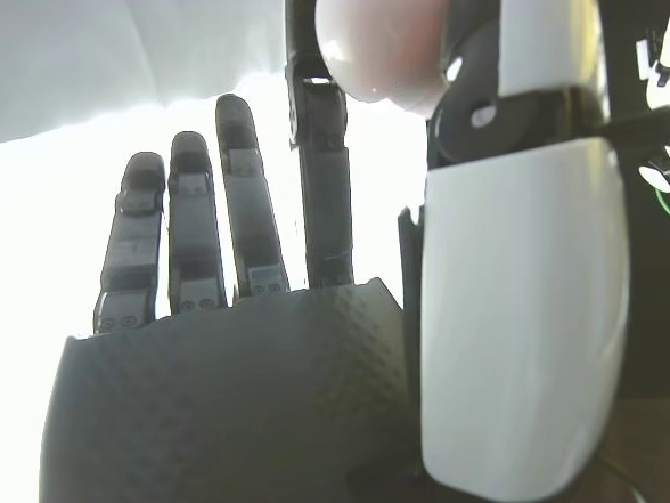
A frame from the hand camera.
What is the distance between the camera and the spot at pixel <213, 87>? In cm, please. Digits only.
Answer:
33.9
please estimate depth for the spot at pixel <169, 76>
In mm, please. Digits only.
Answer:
307
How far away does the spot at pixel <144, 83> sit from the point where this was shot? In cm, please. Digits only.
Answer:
29.4
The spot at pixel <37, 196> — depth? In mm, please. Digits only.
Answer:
255
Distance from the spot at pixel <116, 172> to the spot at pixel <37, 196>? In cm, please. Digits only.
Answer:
5.8
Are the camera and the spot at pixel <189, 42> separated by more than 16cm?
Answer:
Yes
